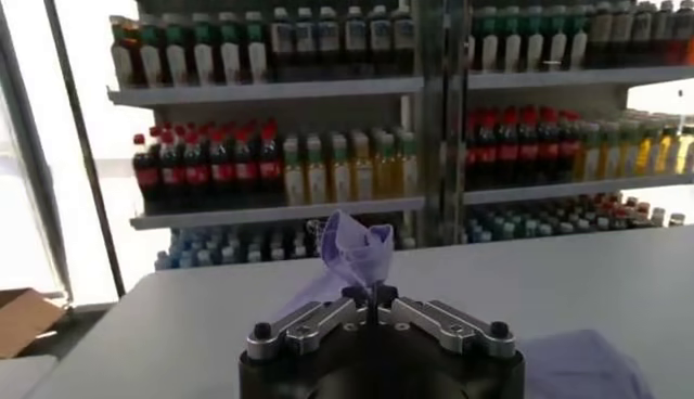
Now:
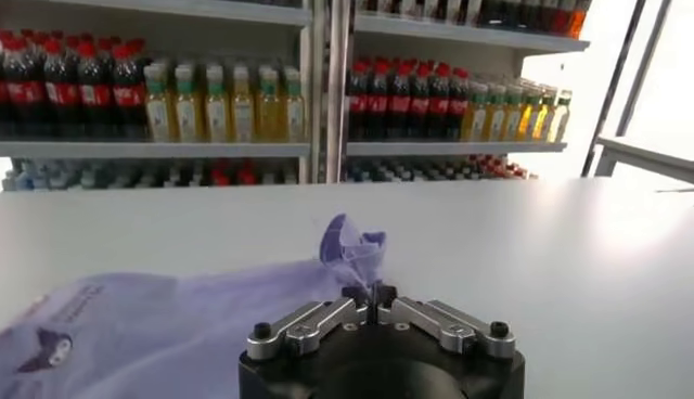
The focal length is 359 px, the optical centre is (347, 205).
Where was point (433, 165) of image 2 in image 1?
[542, 207]
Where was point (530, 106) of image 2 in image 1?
[649, 139]
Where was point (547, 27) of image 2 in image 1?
[660, 59]
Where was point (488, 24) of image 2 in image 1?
[594, 65]
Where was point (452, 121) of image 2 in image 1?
[564, 163]
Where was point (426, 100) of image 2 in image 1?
[535, 146]
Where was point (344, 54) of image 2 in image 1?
[459, 115]
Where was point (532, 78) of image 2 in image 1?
[643, 108]
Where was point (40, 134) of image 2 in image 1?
[204, 207]
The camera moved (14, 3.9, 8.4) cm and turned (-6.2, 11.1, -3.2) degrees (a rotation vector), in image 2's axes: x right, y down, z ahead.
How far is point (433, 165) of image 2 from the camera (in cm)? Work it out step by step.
Same point in image 1: (542, 207)
Lens distortion: small
With the camera's turn undone = (542, 207) rotated by (6.2, -11.1, 3.2) degrees = (461, 178)
Shift in x = 461 − 433 = 28 px
Pixels from centre = 461 − 347 = 114 px
Depth = (focal length × move right − pixels from centre × move ahead) ÷ shift = (359 × 14 − 114 × 8.4) ÷ 28 = (5026 − 957.6) ÷ 28 = 4068.4 ÷ 28 = 145.3 cm
